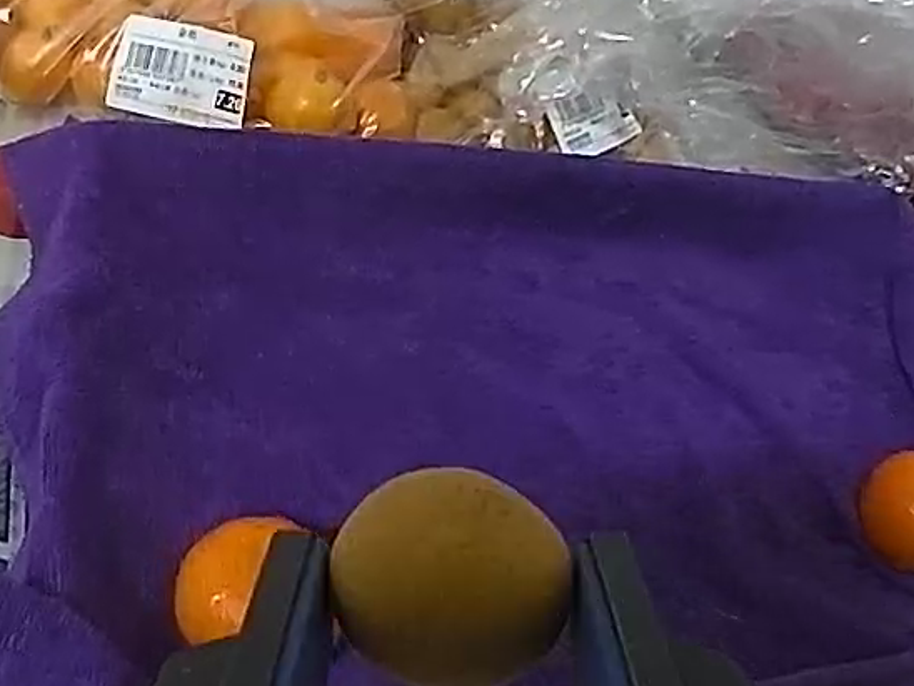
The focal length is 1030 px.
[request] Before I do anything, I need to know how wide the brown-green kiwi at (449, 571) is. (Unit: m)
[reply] 0.027 meters
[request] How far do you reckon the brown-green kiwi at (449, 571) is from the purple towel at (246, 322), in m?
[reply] 0.221 meters
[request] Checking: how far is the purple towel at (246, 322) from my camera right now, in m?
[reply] 0.319 meters
